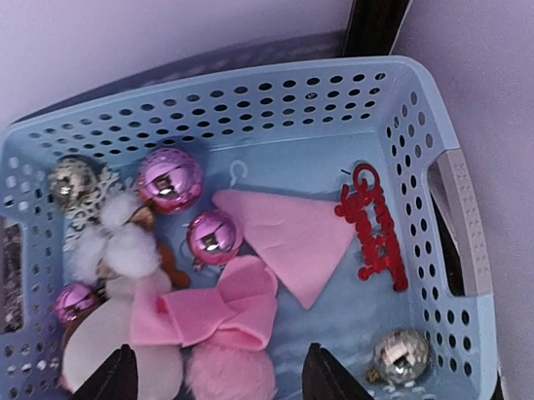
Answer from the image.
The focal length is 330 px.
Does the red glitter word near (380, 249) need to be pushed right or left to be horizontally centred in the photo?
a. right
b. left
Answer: b
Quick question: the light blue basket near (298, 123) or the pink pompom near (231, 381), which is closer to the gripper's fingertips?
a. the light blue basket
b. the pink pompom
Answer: b
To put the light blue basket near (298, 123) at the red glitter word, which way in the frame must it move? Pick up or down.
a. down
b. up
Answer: a
